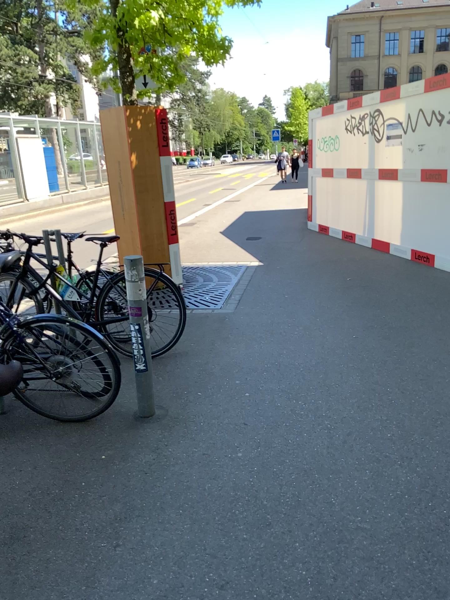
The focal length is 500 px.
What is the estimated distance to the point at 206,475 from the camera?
92.5 inches

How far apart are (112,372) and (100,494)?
74 centimetres

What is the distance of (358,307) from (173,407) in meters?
2.30

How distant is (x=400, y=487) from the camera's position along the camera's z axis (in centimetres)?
217

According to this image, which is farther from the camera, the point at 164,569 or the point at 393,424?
the point at 393,424

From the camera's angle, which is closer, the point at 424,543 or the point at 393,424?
the point at 424,543

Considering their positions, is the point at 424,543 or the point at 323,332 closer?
the point at 424,543

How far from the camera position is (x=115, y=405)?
3.10 m

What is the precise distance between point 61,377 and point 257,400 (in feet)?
3.89

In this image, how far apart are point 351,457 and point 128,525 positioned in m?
1.07

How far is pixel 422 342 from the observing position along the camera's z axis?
3.74m

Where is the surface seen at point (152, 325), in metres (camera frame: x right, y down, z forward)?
(-0.65, 0.24, 4.44)

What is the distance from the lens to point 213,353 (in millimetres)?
3797

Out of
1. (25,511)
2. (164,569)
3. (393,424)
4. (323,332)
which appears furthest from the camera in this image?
(323,332)

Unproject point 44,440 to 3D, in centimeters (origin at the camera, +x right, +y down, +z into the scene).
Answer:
(-100, 79, 276)

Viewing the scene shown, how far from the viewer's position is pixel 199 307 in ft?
16.4

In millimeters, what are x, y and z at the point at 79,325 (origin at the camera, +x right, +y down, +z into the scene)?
(-806, 152, 2754)

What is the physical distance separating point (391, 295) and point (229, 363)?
6.98ft

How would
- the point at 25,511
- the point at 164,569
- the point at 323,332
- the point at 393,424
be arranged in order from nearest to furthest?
the point at 164,569, the point at 25,511, the point at 393,424, the point at 323,332

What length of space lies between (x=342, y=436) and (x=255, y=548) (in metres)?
0.88

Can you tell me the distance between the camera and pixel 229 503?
2.15 metres

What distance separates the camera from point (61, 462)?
255cm

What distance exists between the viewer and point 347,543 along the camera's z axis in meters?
1.89
